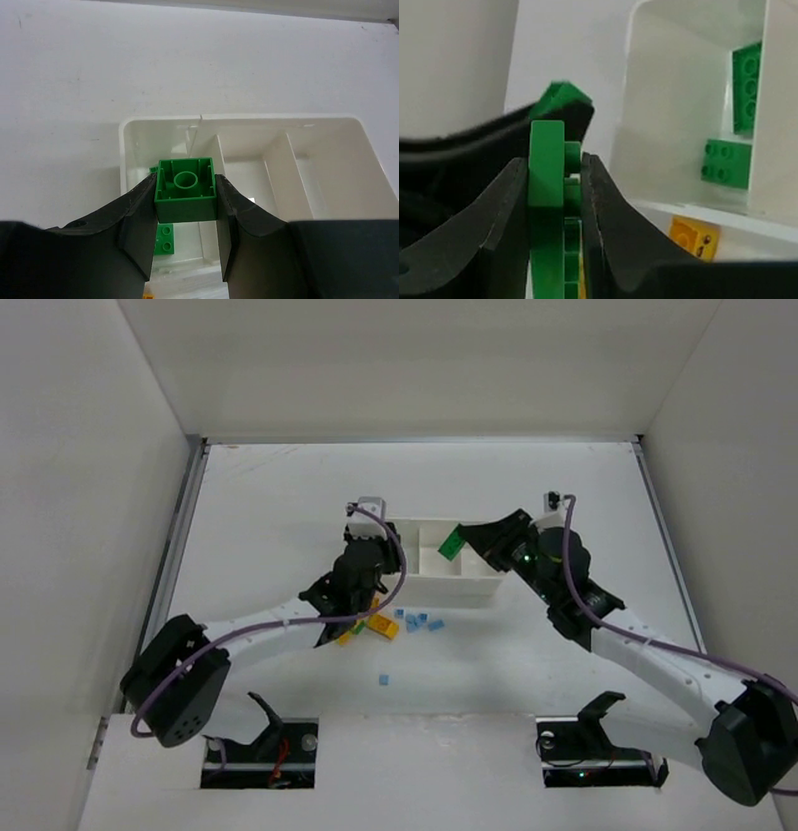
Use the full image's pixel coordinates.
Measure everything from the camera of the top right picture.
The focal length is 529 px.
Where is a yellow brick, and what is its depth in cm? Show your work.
Position in the image: (694, 238)
Opposite edges: (668, 232), (718, 244)
Apparent size = sqrt((718 - 668)^2 + (244 - 232)^2) = 51 px
Physical size ≈ 3.8 cm
Depth = focal length * physical size / apparent size = 529 * 3.8 / 51 = 39.4 cm
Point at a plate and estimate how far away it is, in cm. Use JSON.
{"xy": [546, 270], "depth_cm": 14.2}
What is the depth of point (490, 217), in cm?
9.9
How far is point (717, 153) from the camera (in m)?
0.377
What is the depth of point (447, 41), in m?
0.832
